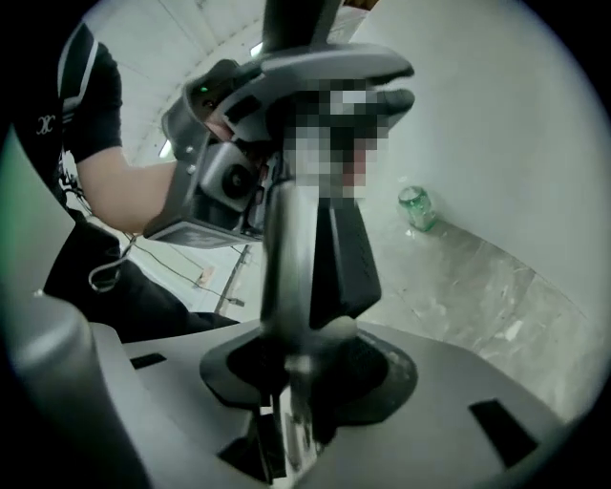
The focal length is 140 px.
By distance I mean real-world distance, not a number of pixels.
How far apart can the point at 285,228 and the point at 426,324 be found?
42.7 centimetres

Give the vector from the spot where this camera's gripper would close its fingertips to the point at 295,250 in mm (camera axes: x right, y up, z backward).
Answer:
(-2, 50, 9)

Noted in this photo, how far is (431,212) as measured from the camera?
38.9 cm

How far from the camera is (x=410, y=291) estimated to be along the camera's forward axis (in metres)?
0.367

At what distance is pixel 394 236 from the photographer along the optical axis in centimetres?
52.3

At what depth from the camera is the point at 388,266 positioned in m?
0.476

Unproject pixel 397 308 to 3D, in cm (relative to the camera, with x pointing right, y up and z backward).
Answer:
(26.4, -18.7, -36.9)

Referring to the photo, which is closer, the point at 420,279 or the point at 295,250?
the point at 295,250

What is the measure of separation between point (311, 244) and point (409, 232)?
53.7cm

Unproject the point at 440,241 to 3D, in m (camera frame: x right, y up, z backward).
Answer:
(0.419, 0.015, -0.366)

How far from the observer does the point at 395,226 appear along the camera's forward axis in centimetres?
54.4

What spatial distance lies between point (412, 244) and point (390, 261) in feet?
0.326

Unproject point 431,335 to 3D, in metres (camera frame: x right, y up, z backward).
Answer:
(0.304, -0.223, -0.259)

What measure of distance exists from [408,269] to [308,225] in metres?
0.458

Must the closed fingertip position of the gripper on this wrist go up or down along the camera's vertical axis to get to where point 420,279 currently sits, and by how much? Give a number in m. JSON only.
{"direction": "down", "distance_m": 0.047}

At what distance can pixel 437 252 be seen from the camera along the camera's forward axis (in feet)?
1.176

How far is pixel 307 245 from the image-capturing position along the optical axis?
0.321 feet

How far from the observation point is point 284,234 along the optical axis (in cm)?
9.8

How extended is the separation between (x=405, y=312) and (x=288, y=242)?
1.402 ft

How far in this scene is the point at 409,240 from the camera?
46.4 centimetres

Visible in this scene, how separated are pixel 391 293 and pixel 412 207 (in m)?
0.282
